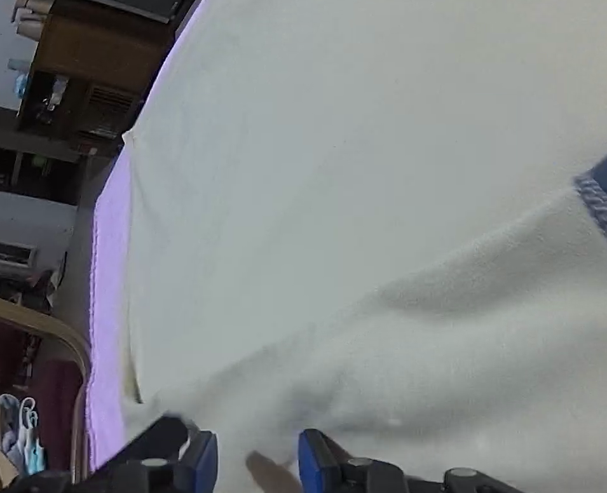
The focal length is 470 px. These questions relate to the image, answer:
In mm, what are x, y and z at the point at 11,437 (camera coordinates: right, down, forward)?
(-351, 217, 454)

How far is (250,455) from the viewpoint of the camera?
0.613 feet

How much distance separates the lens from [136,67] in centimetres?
210.9

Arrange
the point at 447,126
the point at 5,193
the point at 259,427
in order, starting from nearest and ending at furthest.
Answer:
the point at 447,126 → the point at 259,427 → the point at 5,193

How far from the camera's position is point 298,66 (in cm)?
23.8

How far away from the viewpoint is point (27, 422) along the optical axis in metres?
0.484

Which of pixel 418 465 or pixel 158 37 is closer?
pixel 418 465

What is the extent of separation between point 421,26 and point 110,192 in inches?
19.53

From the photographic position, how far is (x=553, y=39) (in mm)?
121

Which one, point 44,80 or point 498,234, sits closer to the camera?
point 498,234

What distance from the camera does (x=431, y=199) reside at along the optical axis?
0.477ft

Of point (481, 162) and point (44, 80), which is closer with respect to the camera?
point (481, 162)

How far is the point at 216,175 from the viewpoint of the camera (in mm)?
292

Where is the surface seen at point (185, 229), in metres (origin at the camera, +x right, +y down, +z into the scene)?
(-0.079, -0.013, 0.313)

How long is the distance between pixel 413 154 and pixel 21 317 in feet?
1.793

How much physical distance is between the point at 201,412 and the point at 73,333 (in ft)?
1.313

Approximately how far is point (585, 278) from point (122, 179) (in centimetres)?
51.8

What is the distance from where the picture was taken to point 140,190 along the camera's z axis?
443 millimetres

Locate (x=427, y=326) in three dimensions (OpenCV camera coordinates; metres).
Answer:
(0.036, 0.022, 0.134)

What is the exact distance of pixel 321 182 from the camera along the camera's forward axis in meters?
0.196

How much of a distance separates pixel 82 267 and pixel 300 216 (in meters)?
3.077

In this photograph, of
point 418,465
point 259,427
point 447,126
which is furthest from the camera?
point 259,427

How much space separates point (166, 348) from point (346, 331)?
17.2 cm
